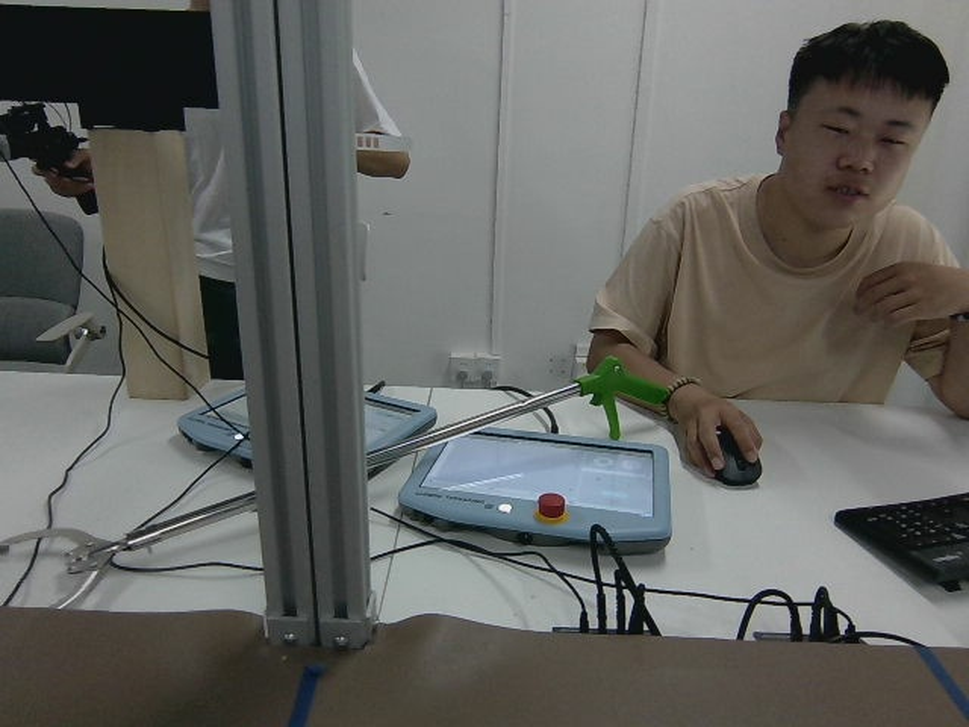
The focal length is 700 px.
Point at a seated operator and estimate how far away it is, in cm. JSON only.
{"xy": [818, 318], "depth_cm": 109.3}
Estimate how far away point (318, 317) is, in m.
0.378
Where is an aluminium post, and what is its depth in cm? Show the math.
Pixel: (311, 305)
Opposite edges: (241, 326), (359, 321)
Apparent size = sqrt((359 - 241)**2 + (326 - 321)**2) = 118 px
Real size ~ 6.4 cm
Depth = focal length * real size / apparent size = 700 * 6.4 / 118 = 38.0 cm
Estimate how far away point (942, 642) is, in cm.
62.4
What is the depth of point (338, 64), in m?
0.344
